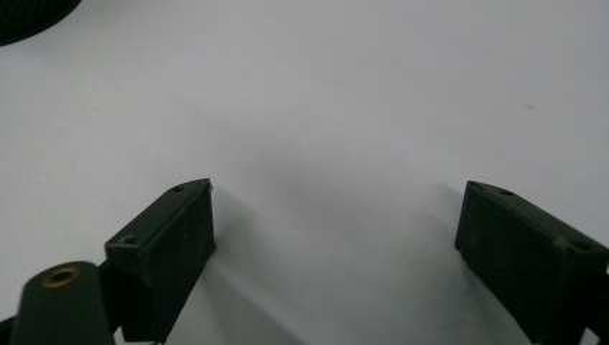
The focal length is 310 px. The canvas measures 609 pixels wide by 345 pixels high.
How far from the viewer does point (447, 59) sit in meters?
0.143

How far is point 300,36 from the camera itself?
15.1cm

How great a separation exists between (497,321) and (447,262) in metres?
0.020

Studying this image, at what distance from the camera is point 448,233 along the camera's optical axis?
10.4 centimetres

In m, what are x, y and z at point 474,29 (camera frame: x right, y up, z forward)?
(0.085, 0.071, 0.154)

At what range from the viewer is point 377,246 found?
0.102m

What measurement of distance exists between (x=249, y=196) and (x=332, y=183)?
0.098 ft

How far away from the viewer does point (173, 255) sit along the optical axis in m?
0.066

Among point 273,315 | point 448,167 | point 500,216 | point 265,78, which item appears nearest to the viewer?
point 500,216

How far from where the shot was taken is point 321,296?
9.4cm

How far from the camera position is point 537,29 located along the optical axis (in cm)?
15.4

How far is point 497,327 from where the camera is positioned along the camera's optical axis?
0.090 metres

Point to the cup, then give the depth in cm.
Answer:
[29, 17], 14.9 cm

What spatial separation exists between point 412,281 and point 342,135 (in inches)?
2.27

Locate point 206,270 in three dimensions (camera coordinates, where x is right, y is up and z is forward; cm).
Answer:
(-3.1, -3.1, 9.8)

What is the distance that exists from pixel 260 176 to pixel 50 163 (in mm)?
79

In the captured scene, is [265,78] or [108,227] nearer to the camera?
[108,227]

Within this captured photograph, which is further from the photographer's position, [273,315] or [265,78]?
[265,78]
